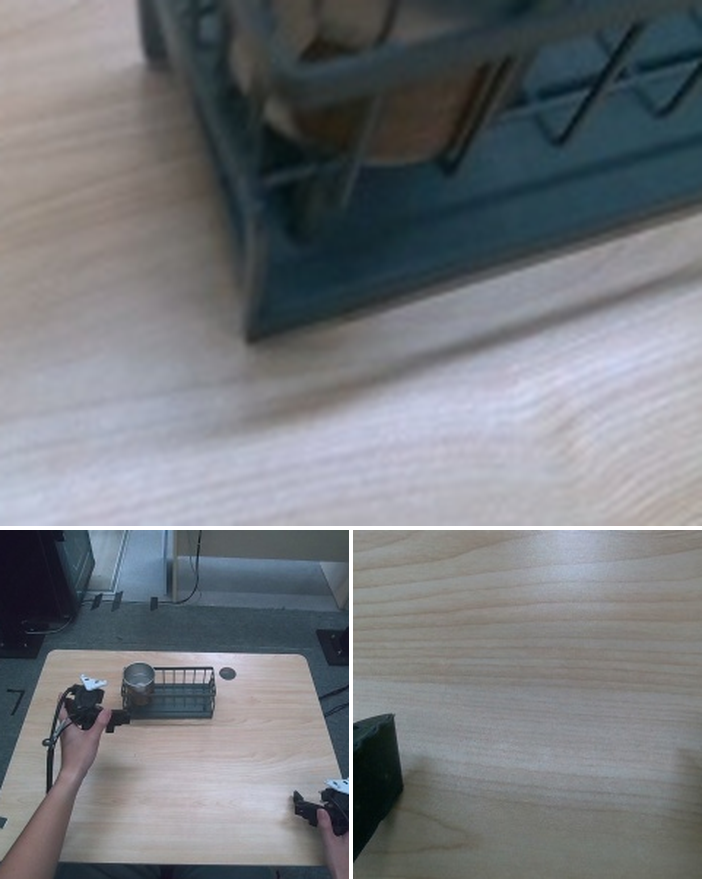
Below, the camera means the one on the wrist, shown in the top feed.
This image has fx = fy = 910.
<question>depth of the spot at (599,148)
A: 245 mm
B: 120 mm</question>
<answer>A</answer>
<question>For this image, determine the depth of the spot at (628,344).
A: 242 mm
B: 114 mm</question>
<answer>A</answer>
<question>Tell me how far into the scene the spot at (27,164) sits, measured from the camera.
A: 447 mm
B: 238 mm
C: 1573 mm
D: 838 mm</question>
<answer>B</answer>
<question>Depth of the spot at (177,223) from the viewer?
A: 122 mm
B: 63 mm
C: 32 mm
D: 237 mm</question>
<answer>D</answer>
<question>please estimate depth for the spot at (144,423)
A: 53 mm
B: 213 mm
C: 106 mm</question>
<answer>B</answer>
<question>please estimate depth for the spot at (210,440)
A: 148 mm
B: 214 mm
C: 103 mm</question>
<answer>B</answer>
<question>What's the z-distance of the spot at (198,18) from the camera?
A: 975 mm
B: 2088 mm
C: 455 mm
D: 212 mm</question>
<answer>D</answer>
<question>how far the spot at (198,18) from the spot at (210,440)
A: 100 mm
B: 57 mm</question>
<answer>A</answer>
